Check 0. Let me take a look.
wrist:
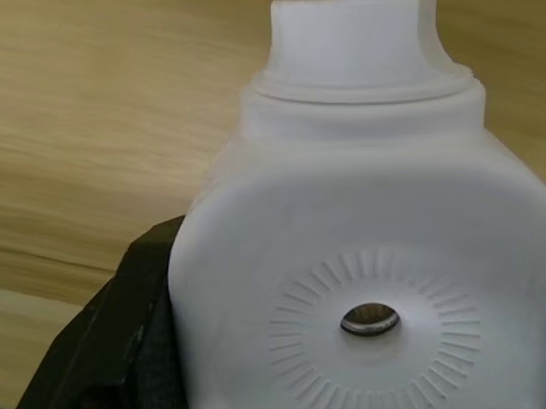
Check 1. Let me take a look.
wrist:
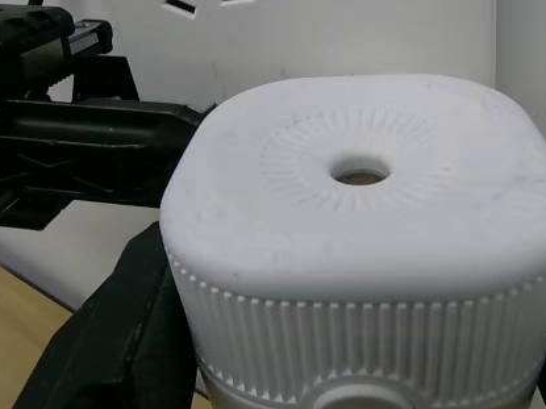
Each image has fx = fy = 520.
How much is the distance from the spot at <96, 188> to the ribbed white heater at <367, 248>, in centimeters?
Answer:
I get 8 centimeters.
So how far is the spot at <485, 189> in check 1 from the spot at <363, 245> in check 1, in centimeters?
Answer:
It's about 2 centimeters.
